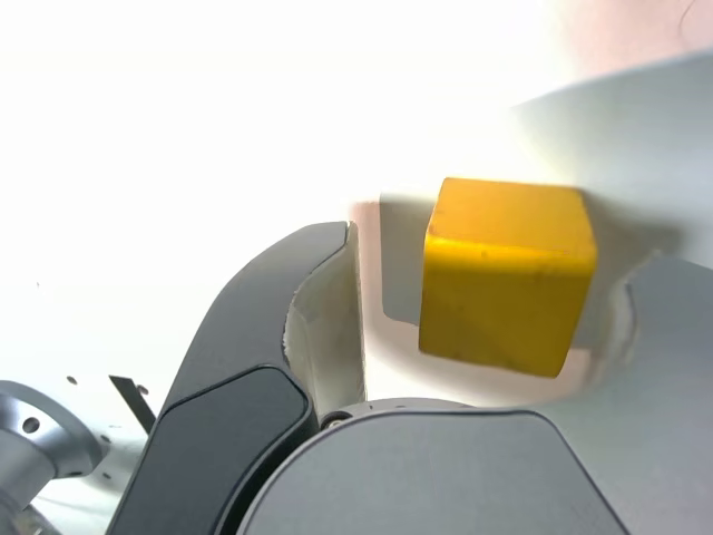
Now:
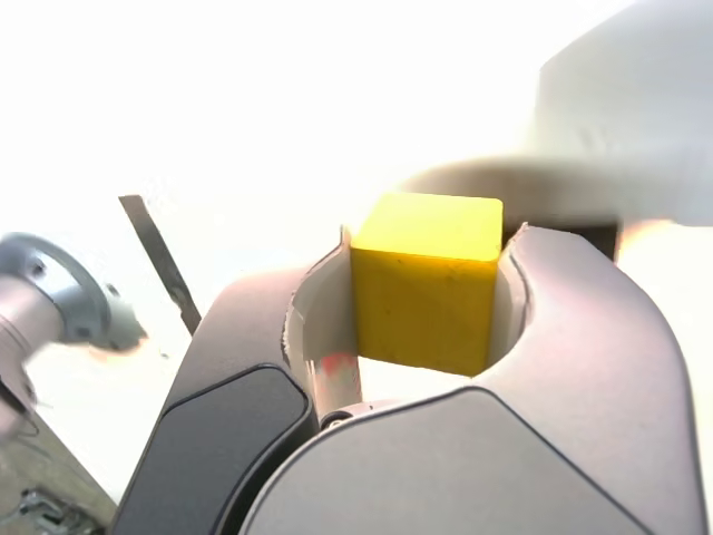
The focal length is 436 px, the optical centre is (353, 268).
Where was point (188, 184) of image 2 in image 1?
hidden
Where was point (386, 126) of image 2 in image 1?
[378, 392]
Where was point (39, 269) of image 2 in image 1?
[36, 425]
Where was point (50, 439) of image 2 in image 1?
hidden
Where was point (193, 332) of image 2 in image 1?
hidden
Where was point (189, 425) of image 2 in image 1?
on the gripper
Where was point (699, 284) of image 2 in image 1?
out of view
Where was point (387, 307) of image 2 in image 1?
moved
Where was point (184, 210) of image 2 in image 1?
hidden
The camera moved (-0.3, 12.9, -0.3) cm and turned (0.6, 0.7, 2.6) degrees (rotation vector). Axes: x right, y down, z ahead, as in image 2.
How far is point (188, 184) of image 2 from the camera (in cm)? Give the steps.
Match in image 1: hidden, so can't triangulate
Estimated depth ≈ 26.1 cm
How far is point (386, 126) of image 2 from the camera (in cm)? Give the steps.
Match in image 1: (378, 392)
Lens distortion: small
Without the rotation = (378, 392) rotated by (-0.6, -0.7, -2.6) degrees = (378, 396)
Disparity in y = 396 - 126 = 270 px
Pixels from centre = 396 - 268 = 128 px
Depth = (focal length × move down - pixels from centre × move ahead) / disparity = (436 × 12.9 - 128 × (-0.3)) / 270 = (5624.4 - (-38.4)) / 270 = 5662.8 / 270 = 21.0 cm
